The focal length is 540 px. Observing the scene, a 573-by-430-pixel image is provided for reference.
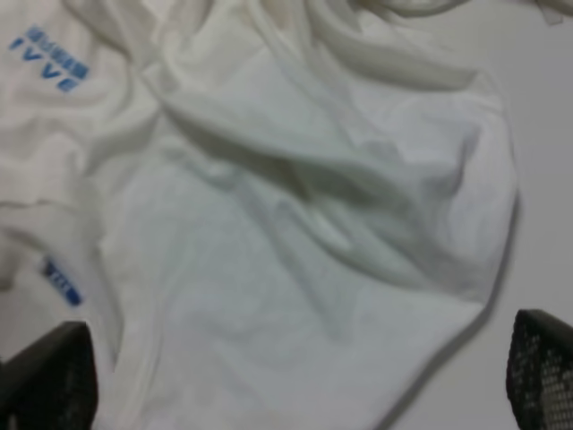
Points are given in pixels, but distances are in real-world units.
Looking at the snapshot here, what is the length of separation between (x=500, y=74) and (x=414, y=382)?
20.9 centimetres

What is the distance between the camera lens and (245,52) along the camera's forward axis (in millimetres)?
363

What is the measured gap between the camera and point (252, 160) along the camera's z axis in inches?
13.58

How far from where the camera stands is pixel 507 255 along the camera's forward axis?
0.344 meters

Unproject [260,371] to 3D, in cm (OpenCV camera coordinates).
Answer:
(-1.7, 9.2, 32.2)

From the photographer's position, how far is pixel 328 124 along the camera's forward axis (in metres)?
0.336

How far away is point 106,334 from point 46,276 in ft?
0.178

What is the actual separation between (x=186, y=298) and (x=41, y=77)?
17.3 centimetres

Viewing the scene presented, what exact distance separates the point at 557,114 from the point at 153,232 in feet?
0.900

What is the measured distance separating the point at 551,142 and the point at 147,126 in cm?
26.2

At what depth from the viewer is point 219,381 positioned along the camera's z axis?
0.324 m

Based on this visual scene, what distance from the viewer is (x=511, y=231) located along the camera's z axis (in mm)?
347

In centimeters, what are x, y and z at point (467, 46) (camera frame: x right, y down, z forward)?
(12.1, -11.5, 37.3)

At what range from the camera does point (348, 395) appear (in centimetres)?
32.0

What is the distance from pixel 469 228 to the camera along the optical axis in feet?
1.132

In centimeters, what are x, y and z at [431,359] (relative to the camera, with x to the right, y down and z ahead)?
(8.6, 8.7, 32.9)

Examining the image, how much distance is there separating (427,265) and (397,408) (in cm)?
8.7

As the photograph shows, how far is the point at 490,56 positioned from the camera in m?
0.372
